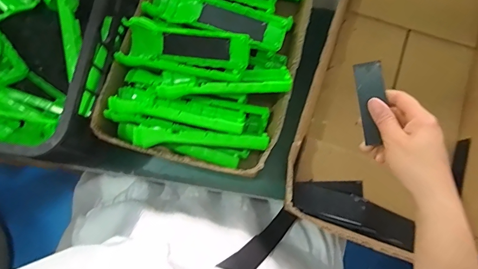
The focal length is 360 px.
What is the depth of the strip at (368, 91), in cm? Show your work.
Edges: (366, 62), (379, 146)
Real size ≈ 9.6 cm
Size in the image = √((379 - 366)² + (146 - 62)²) = 85 px
Depth = focal length · real size / size in the image = 360 · 9.6 / 85 = 40.7 cm
